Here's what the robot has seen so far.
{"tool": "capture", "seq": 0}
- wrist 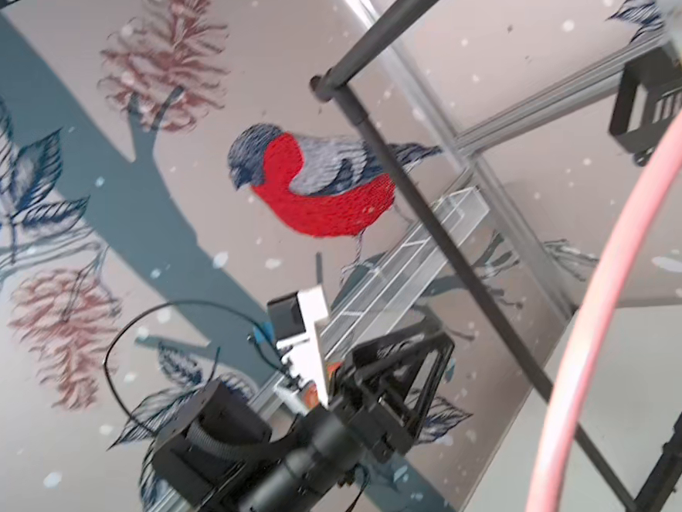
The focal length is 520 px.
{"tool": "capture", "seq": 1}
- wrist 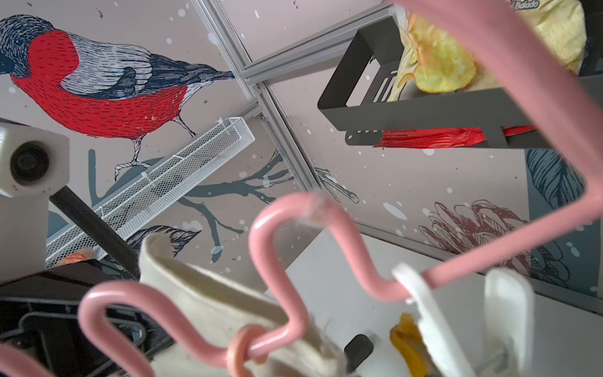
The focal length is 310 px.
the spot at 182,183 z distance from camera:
65.1 cm
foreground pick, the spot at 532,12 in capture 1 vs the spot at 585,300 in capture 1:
the spot at 532,12 in capture 1
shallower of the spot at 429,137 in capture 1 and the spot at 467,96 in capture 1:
the spot at 467,96 in capture 1
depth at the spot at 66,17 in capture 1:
59.8 cm
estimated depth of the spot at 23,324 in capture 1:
14.8 cm
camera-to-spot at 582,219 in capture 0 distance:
92.9 cm
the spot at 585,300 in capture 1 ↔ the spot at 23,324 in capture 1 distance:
60.5 cm
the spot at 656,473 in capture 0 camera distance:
61.2 cm
